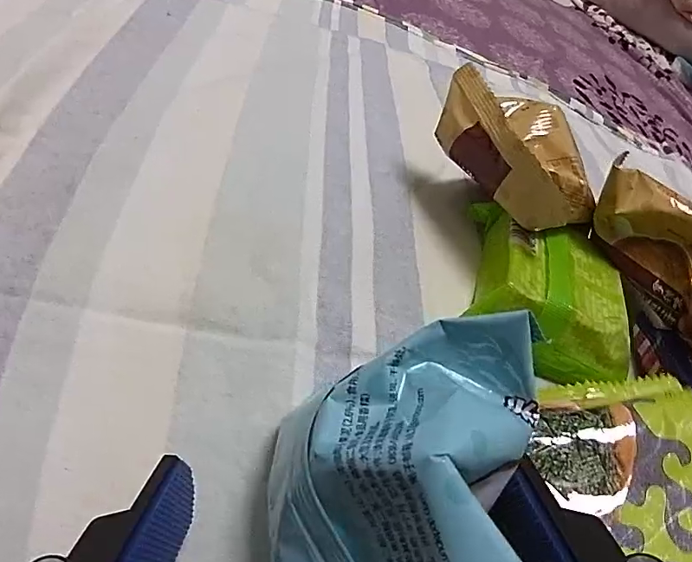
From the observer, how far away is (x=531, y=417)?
10.3cm

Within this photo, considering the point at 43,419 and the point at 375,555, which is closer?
the point at 375,555

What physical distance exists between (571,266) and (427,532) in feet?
0.461

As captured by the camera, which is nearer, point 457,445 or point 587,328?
point 457,445

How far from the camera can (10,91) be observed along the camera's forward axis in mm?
195

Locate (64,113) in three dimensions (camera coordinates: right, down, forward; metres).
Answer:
(-0.118, -0.073, 0.196)

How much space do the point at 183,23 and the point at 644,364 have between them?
0.299 meters

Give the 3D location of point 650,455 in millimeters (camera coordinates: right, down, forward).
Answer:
(81, 44, 119)

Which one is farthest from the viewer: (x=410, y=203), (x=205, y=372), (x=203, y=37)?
(x=203, y=37)

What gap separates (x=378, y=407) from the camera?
103mm

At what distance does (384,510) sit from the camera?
90 mm

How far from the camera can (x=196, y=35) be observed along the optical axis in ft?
0.901

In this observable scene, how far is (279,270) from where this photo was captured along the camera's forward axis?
0.177 meters

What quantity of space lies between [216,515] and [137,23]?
266 millimetres

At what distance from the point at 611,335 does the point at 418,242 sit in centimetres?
8.3

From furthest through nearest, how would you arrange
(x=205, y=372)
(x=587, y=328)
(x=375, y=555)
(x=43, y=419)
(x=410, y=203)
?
(x=410, y=203) → (x=587, y=328) → (x=205, y=372) → (x=43, y=419) → (x=375, y=555)

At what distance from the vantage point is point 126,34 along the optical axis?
254mm

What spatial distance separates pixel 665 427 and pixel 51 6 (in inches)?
14.38

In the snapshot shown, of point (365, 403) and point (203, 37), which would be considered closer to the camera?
point (365, 403)

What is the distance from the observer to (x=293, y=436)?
0.376 ft

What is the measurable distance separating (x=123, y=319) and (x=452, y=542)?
0.368 ft

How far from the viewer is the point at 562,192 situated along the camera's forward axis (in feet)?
0.605

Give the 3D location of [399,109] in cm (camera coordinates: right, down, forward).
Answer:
(3.0, -9.5, 28.4)
